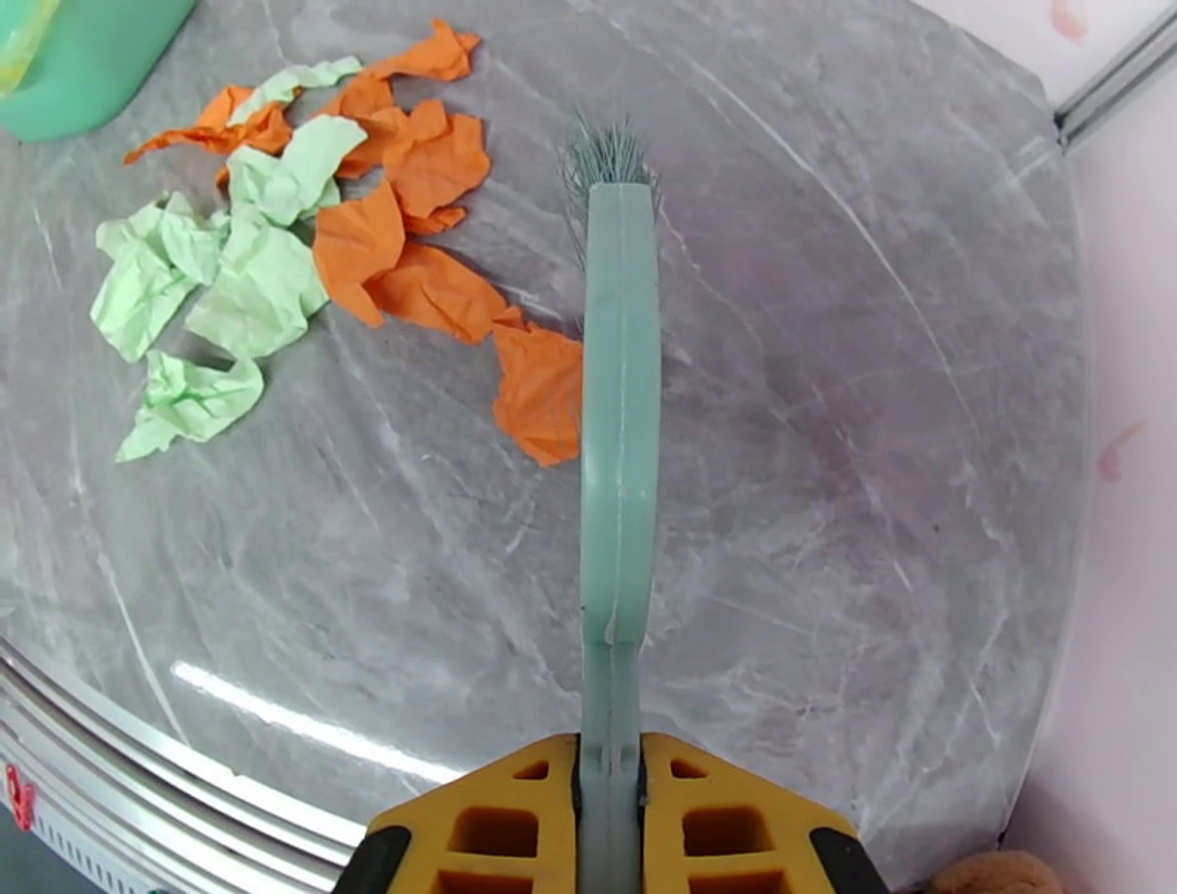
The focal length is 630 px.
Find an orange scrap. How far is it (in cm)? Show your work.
Pixel: (537, 390)
Endpoints: (538, 327), (538, 462)
Apparent size = 462 - 327 = 135 px
Actual size: about 6.7 cm
Depth = focal length * actual size / apparent size = 630 * 6.7 / 135 = 31.3 cm
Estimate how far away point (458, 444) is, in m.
0.294
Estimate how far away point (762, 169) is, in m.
0.335
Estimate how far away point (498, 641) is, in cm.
28.3
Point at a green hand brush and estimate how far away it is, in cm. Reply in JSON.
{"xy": [618, 441], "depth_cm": 7.4}
